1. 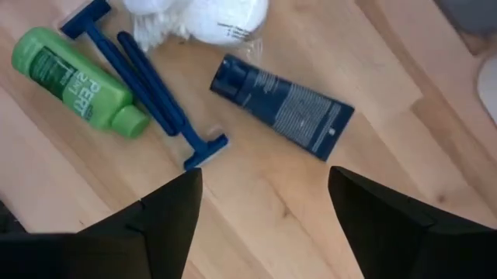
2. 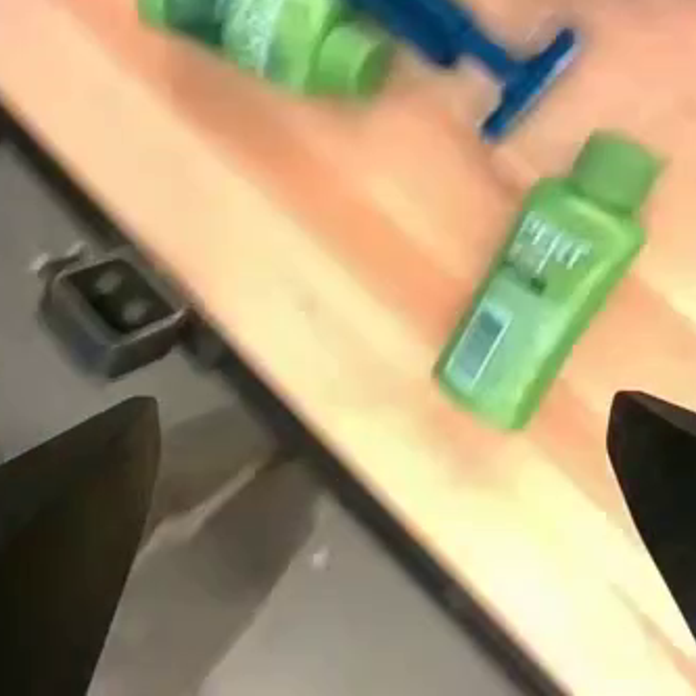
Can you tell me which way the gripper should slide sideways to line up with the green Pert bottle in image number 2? Right
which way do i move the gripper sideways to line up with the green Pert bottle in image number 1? Left
